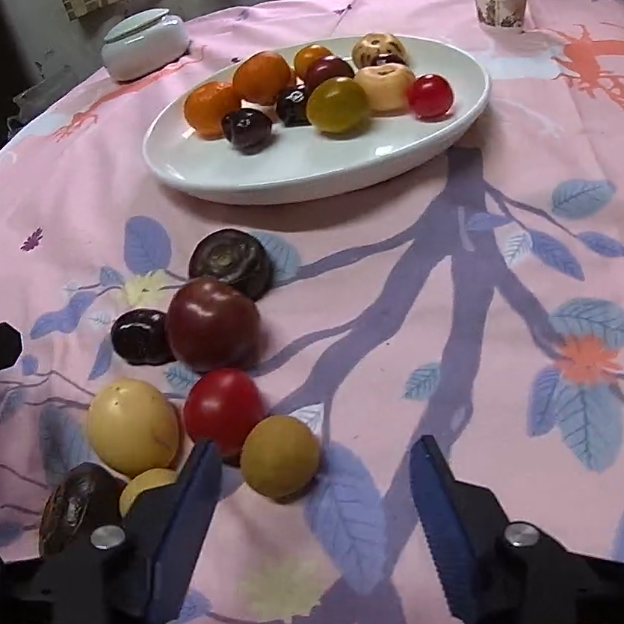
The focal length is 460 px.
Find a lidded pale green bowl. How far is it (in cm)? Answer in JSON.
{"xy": [145, 43], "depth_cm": 53.5}
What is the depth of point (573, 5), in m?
0.434
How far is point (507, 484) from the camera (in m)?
0.139
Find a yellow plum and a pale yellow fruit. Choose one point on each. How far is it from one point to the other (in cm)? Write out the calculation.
Yellow plum: at (282, 458), depth ≈ 14.6 cm
Pale yellow fruit: at (134, 427), depth ≈ 16.0 cm
Gap in the image plane ≈ 5.7 cm
Depth gap = 16.0 - 14.6 = 1.4 cm
Distance = √(gap in the image plane² + depth gap²) = √(5.7² + 1.4²) = 5.9 cm
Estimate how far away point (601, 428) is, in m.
0.139
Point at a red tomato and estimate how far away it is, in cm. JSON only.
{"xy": [223, 412], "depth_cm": 16.0}
